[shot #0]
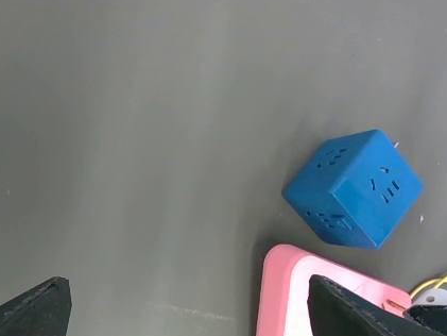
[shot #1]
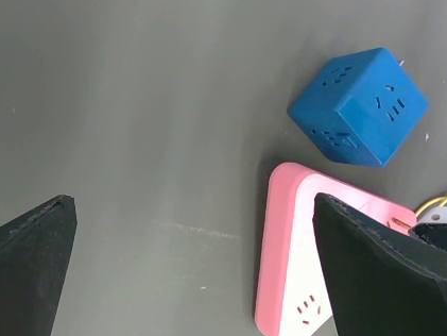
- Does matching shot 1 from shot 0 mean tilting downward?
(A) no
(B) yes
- (B)
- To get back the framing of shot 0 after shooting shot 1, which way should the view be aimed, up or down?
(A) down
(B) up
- (B)
